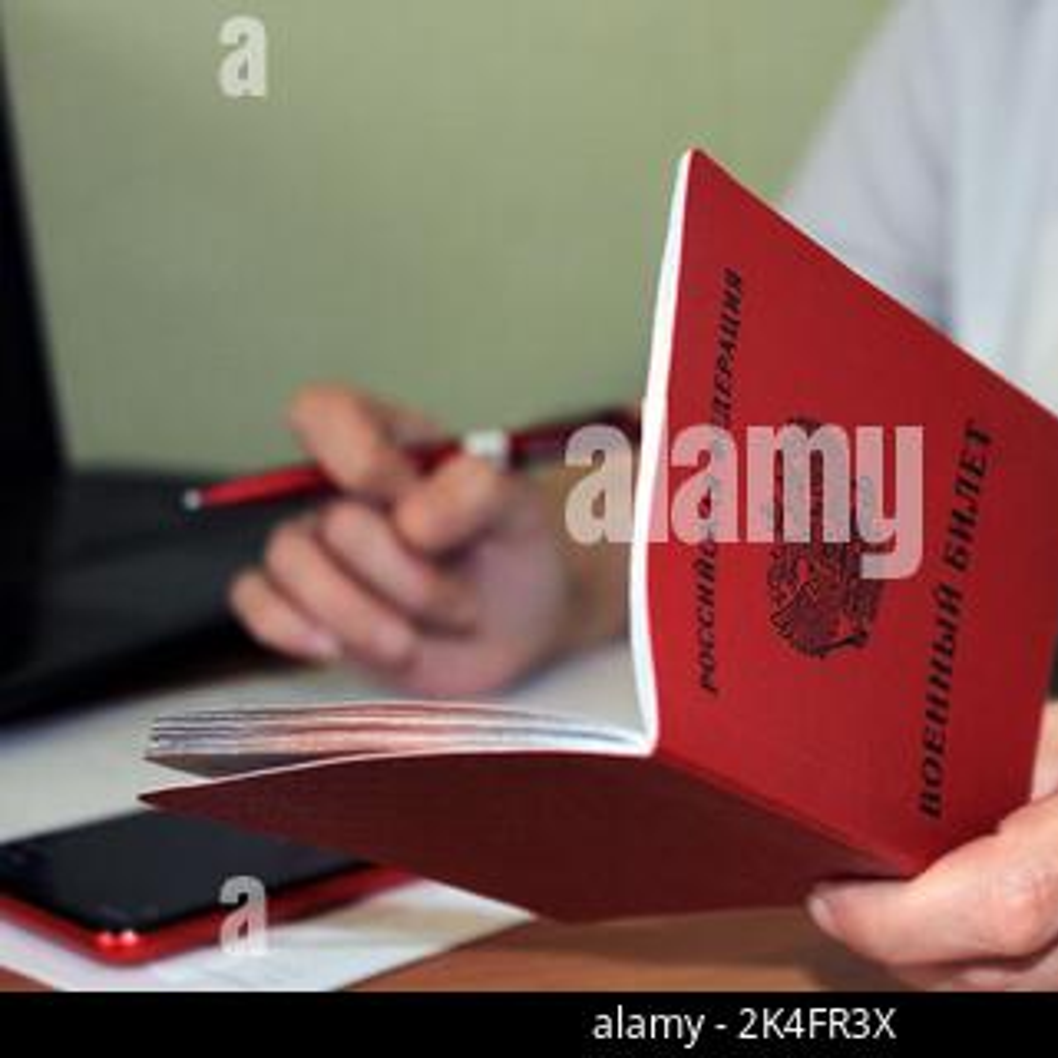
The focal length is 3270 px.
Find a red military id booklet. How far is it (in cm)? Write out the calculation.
Location: (735, 623)
Edge pixels: (405, 867), (1033, 405)
Span in the image = sqrt((1033 - 405)**2 + (867 - 405)**2) = 780 px
True span ~ 15.5 cm
Distance from the camera = focal length * true span / span in the image = 3270 * 15.5 / 780 = 65.0 cm
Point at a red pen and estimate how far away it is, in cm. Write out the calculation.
Location: (421, 457)
Edge pixels: (183, 500), (639, 421)
Span in the image = sqrt((639 - 183)**2 + (500 - 421)**2) = 463 px
True span ~ 13.9 cm
Distance from the camera = focal length * true span / span in the image = 3270 * 13.9 / 463 = 98.2 cm
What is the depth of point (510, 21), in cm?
111.6
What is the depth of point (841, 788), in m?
0.65
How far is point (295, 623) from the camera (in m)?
0.97
